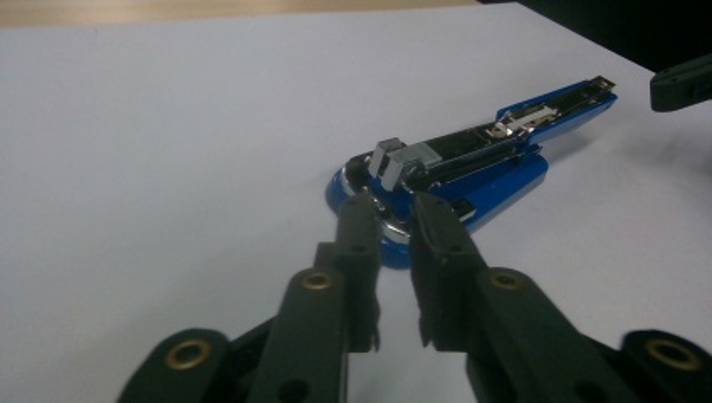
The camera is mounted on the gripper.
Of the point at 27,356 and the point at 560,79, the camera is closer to the point at 27,356.
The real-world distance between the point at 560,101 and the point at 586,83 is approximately 4.1 cm.
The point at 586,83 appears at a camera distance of 24.4 cm.
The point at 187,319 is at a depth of 12.1 cm.
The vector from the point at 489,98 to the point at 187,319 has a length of 25.9 cm.
